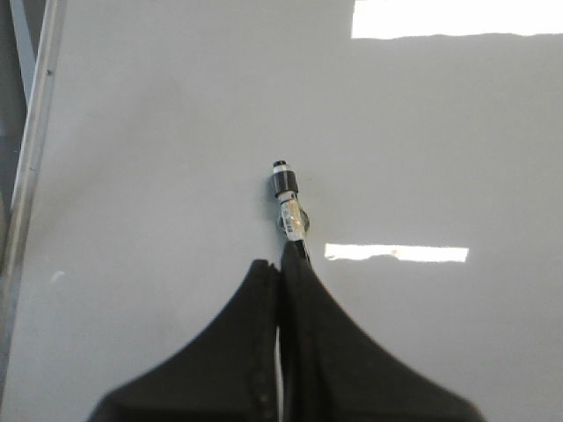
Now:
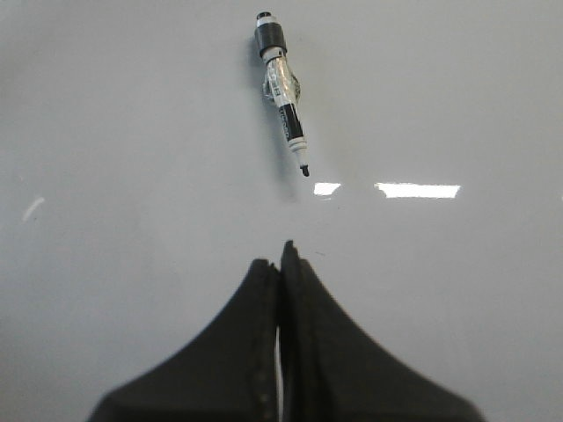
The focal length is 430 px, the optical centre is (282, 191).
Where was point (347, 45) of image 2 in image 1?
[350, 185]
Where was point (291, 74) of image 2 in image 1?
[302, 211]
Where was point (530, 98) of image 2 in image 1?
[511, 236]
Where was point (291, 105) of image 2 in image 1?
[301, 241]
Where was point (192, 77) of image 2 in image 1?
[216, 210]
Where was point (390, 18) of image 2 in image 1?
[386, 163]
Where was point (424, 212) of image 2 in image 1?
[420, 337]
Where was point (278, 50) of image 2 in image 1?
[291, 193]
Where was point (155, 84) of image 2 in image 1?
[185, 216]
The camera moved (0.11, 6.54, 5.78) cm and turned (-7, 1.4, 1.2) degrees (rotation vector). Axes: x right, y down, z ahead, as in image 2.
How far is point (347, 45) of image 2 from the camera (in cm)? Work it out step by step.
In image 1: (350, 185)
Lens distortion: small
With the camera's turn undone = (350, 185) rotated by (7, -1.4, -1.2) degrees = (339, 131)
Disparity in y = 131 - 45 = 86 px
Pixels from centre = 131 - 191 = -60 px
Depth = (focal length * move down - pixels from centre * move ahead) / disparity = (430 * 6.54 - (-60) * 5.78) / 86 = (2812.2 - (-346.8)) / 86 = 3159 / 86 = 36.7 cm
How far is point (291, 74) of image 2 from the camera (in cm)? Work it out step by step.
In image 1: (302, 211)
Lens distortion: small
With the camera's turn undone = (302, 211) rotated by (7, -1.4, -1.2) degrees = (291, 158)
Disparity in y = 158 - 74 = 84 px
Pixels from centre = 158 - 191 = -33 px
Depth = (focal length * move down - pixels from centre * move ahead) / disparity = (430 * 6.54 - (-33) * 5.78) / 84 = (2812.2 - (-190.74)) / 84 = 3002.94 / 84 = 35.7 cm
